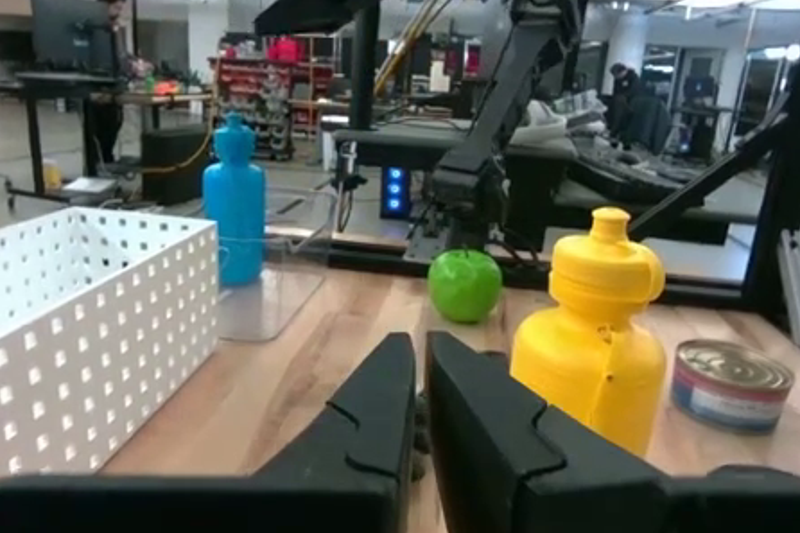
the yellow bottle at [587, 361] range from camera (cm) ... 26.2
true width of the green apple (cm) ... 7.6
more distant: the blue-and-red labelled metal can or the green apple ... green apple
